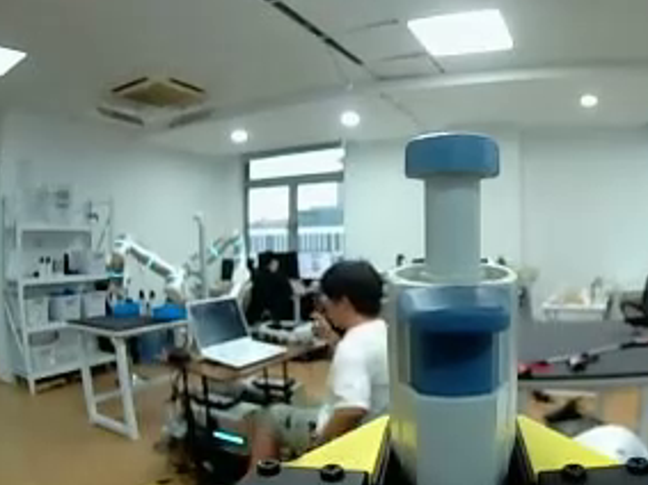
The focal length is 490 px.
Q: Of pixel x=555, y=19 and pixel x=573, y=165, which has the smaller depth?
A: pixel x=573, y=165
B: pixel x=555, y=19
A: B: pixel x=555, y=19
Q: Report the depth value at pixel x=372, y=74.
A: 26 ft
B: 6 ft
C: 54 ft
D: 13 ft
A: D: 13 ft
Q: For this image, determine the depth of pixel x=539, y=60.
A: 11 ft
B: 97 ft
C: 22 ft
D: 47 ft
A: A: 11 ft
Q: What's the depth to pixel x=498, y=53?
A: 7 ft
B: 5 ft
C: 3 ft
D: 11 ft
A: D: 11 ft
Q: Say how far pixel x=372, y=74 is from pixel x=498, y=53.
A: 3 ft
B: 14 ft
C: 9 ft
D: 6 ft
A: A: 3 ft
Q: Give the depth of pixel x=138, y=396 relative to the camera.
A: 3 ft
B: 12 ft
C: 6 ft
A: B: 12 ft
Q: Estimate the camera's range to pixel x=207, y=106.
A: 26 ft
B: 9 ft
C: 15 ft
D: 5 ft
A: C: 15 ft
